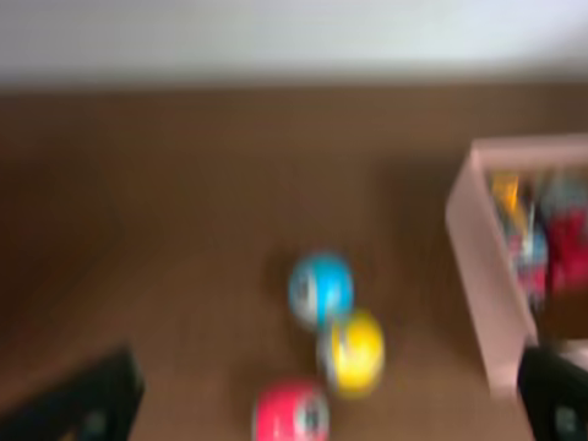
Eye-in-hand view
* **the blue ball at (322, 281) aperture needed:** 6 cm
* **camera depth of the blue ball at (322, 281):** 34 cm
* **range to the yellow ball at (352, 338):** 31 cm
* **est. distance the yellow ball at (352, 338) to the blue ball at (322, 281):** 5 cm
